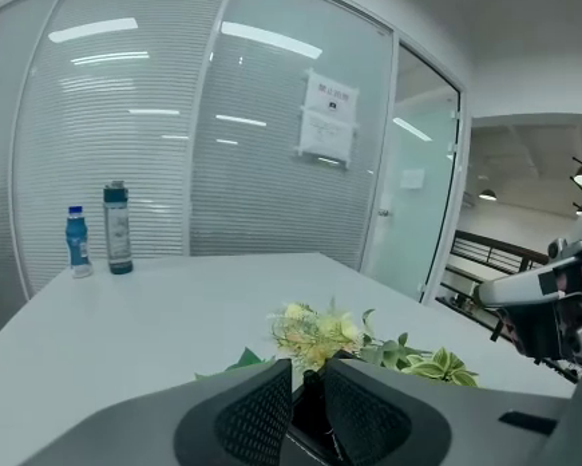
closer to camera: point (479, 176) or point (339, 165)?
point (339, 165)
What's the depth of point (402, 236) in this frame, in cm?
~192.9 centimeters
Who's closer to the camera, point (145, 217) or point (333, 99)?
point (145, 217)
